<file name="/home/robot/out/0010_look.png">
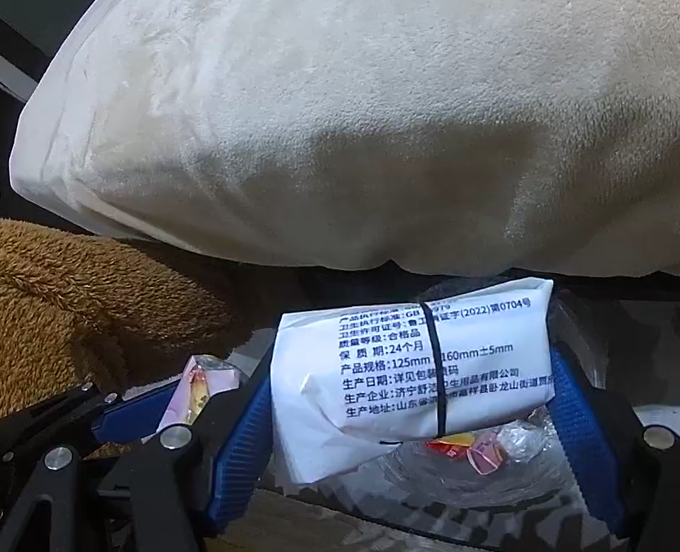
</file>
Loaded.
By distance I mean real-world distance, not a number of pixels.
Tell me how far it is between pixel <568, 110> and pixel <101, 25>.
16.7 in
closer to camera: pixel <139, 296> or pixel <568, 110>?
Pixel <568, 110>
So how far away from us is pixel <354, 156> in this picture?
7.4 in
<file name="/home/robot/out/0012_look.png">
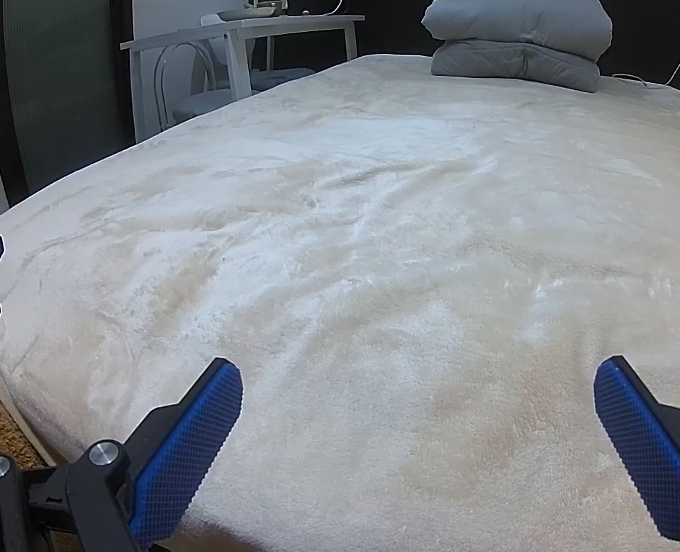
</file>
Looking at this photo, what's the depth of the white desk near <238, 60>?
47.4 in
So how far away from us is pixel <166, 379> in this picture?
11.7 in
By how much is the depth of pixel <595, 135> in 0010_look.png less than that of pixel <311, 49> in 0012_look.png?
74.2 in
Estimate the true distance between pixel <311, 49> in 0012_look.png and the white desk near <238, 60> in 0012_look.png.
37.7 in
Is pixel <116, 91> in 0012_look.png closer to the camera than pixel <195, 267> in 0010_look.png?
No
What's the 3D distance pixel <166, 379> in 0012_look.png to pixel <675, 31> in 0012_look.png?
84.6 in
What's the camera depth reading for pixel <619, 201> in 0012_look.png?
17.5 in
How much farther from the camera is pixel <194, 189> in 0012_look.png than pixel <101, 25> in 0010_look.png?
8.4 in
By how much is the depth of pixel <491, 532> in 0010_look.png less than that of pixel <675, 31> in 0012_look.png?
30.9 in
